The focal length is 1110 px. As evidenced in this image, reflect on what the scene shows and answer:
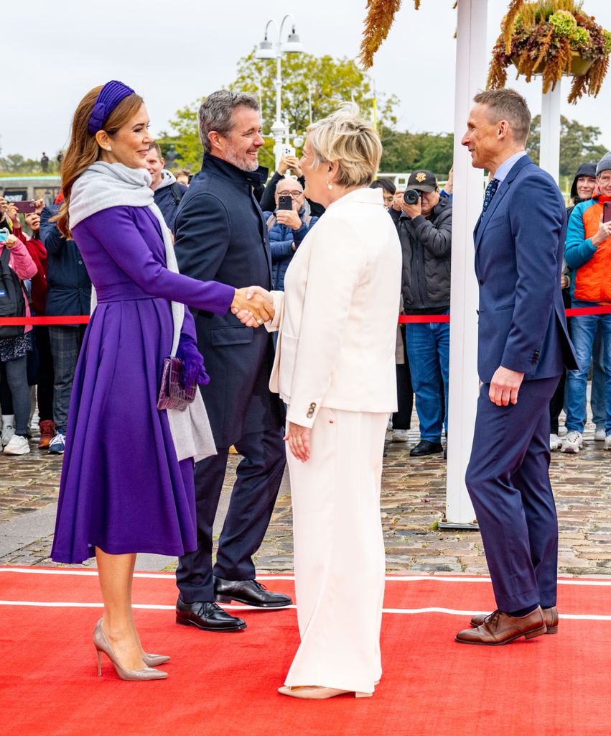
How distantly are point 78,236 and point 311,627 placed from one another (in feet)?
5.66

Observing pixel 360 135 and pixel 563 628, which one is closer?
pixel 360 135

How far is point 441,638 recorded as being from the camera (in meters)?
4.86

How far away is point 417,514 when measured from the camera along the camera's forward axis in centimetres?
759

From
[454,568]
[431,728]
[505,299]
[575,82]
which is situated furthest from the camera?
[575,82]

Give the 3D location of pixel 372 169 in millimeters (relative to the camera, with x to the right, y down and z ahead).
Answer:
(254, -743, 4156)

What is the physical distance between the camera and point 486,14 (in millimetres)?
6645

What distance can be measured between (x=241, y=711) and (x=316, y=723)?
0.99 ft

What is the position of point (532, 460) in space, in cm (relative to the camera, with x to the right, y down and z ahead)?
(101, 41, 493)

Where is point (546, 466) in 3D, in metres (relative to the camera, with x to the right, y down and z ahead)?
(1.10, 0.45, 5.04)

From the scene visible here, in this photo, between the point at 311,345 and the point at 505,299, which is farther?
the point at 505,299

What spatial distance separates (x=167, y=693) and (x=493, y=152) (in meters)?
2.65

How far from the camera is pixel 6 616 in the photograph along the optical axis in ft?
17.2

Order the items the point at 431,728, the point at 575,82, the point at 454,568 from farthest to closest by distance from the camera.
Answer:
the point at 575,82 → the point at 454,568 → the point at 431,728

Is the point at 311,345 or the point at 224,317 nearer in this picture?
the point at 311,345

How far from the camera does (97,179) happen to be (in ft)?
13.7

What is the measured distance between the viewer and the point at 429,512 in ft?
25.1

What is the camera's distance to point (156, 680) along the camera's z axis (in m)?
4.35

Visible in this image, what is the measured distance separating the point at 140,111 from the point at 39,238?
776cm

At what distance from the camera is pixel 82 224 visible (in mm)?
4223

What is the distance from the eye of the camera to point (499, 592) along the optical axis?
4.80 m

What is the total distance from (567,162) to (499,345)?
7475cm

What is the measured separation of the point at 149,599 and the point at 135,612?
219mm
